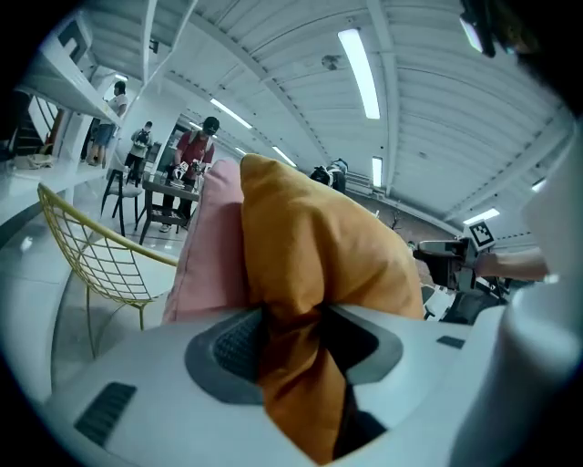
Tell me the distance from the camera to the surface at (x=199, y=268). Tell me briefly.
About 93 mm.
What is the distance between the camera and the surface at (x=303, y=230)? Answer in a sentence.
It's roughly 91 mm from the lens.
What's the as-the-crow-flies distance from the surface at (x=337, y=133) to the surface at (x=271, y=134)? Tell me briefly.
~2186 mm
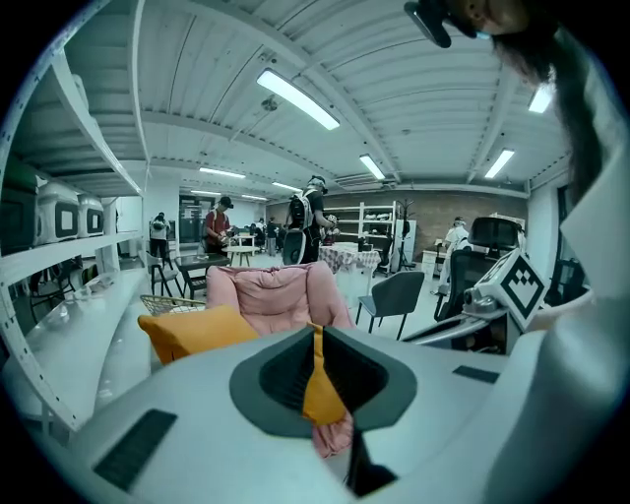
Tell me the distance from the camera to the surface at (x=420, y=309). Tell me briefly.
About 1944 mm.
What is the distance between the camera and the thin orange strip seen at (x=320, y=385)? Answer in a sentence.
It's roughly 380 mm from the lens.
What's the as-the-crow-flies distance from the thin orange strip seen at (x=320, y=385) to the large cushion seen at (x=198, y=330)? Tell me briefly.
~394 mm
